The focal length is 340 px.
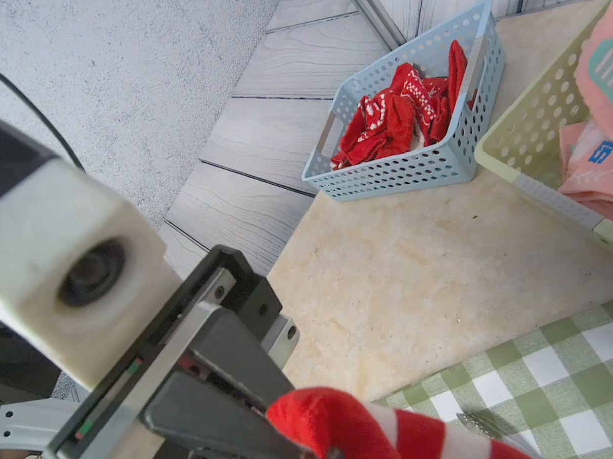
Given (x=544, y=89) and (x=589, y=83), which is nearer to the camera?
(x=589, y=83)

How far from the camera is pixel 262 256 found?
77.9cm

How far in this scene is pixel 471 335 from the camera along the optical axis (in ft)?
1.095

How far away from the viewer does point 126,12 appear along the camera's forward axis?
57.9 cm

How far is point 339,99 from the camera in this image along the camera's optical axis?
639 millimetres

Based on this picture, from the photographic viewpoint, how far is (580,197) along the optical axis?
27.2cm

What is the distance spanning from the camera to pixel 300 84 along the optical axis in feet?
2.340

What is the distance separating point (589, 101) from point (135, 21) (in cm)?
62.6

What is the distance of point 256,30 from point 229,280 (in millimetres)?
621

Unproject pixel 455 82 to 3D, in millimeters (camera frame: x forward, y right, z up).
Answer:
(431, 188, 168)

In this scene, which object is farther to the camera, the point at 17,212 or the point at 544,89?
the point at 544,89

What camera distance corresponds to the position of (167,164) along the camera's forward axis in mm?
653

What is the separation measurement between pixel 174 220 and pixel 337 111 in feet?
1.211

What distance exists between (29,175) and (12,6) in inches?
24.79

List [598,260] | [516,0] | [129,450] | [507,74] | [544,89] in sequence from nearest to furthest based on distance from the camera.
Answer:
1. [129,450]
2. [598,260]
3. [544,89]
4. [507,74]
5. [516,0]

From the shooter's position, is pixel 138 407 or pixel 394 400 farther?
pixel 394 400

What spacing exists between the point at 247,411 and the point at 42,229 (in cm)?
7.9

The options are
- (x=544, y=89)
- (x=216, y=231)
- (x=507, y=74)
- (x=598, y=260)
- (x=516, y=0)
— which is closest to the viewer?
(x=598, y=260)

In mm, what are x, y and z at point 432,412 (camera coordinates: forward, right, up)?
(313, 126, -170)

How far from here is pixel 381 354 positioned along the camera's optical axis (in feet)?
1.341

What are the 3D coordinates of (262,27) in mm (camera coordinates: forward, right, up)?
(667, -79, 341)

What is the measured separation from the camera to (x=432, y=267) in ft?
1.350

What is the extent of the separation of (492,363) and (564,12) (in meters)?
0.431
